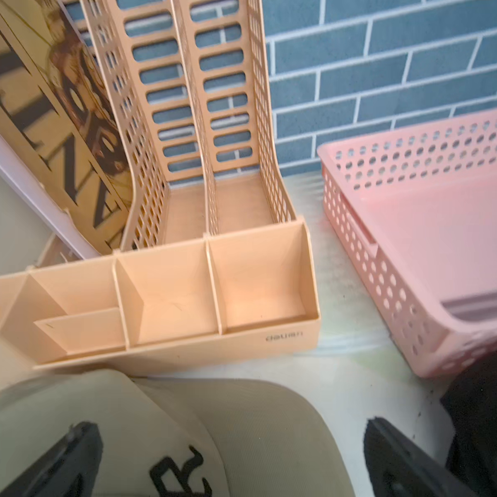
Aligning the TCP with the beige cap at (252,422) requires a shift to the right.
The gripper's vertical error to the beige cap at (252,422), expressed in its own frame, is 103 millimetres down.
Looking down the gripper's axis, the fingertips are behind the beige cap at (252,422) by 75 millimetres.
